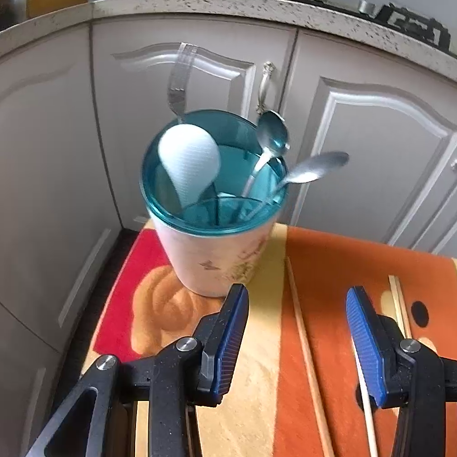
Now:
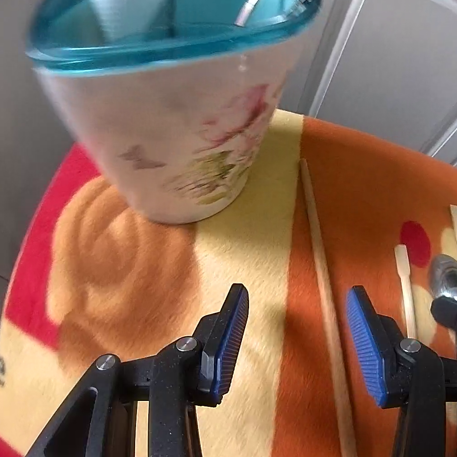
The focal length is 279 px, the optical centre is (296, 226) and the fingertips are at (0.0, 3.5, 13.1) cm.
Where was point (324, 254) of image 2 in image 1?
[302, 316]
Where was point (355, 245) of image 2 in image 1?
[322, 309]
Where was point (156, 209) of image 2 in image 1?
[205, 289]
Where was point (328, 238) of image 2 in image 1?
[304, 305]
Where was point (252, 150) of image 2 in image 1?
[258, 258]
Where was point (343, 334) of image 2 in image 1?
[319, 376]
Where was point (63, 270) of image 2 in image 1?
[142, 323]
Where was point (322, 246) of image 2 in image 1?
[301, 311]
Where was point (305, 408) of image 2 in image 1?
[296, 427]
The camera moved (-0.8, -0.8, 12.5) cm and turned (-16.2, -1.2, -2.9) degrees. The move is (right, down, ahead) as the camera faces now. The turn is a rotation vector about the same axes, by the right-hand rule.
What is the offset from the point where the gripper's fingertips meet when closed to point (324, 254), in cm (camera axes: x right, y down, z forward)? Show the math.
Same point in image 1: (302, 316)
Lens distortion: too large to triangulate
Depth ~ 16.5 cm
Right of the camera = (x - centre x) * depth / focal length = (324 - 296) * 16.5 / 279 = 1.7 cm
Down from the camera = (y - centre y) * depth / focal length = (254 - 226) * 16.5 / 279 = 1.7 cm
Offset = (right, down, depth) - fingertips = (1.7, 1.7, 16.5) - (0.0, 3.5, 13.1) = (1.7, -1.8, 3.4) cm
Between the fingers? no
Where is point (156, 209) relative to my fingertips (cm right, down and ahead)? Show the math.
Same point in image 1: (205, 289)
Lens distortion: too large to triangulate
Depth ~ 13.4 cm
Right of the camera ~ -7.4 cm
Down from the camera ~ -0.9 cm
Offset = (right, down, depth) - fingertips = (-7.4, -0.9, 13.4) - (0.0, 3.5, 13.1) = (-7.4, -4.4, 0.3) cm
Between the fingers? no
